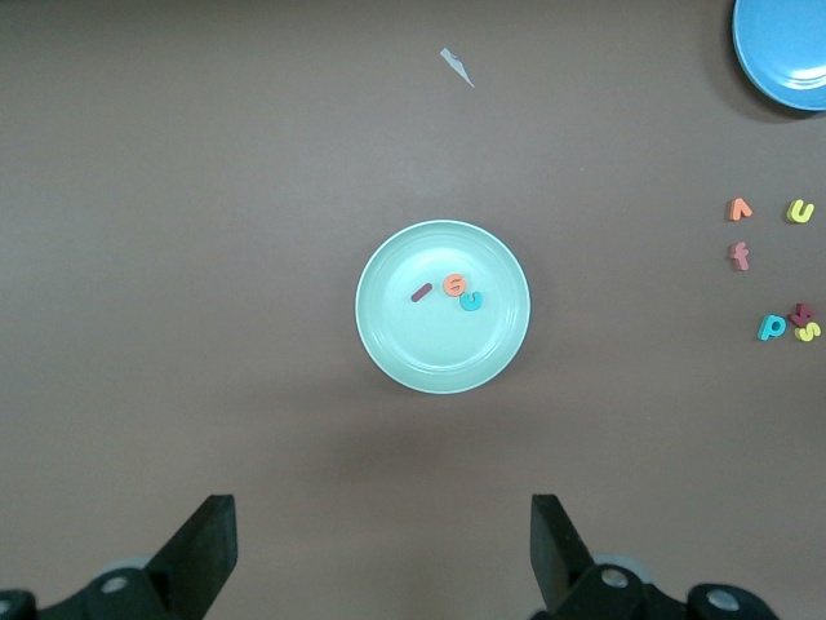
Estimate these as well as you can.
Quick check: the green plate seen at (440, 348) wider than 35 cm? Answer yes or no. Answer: no
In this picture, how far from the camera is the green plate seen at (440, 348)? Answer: 588 mm
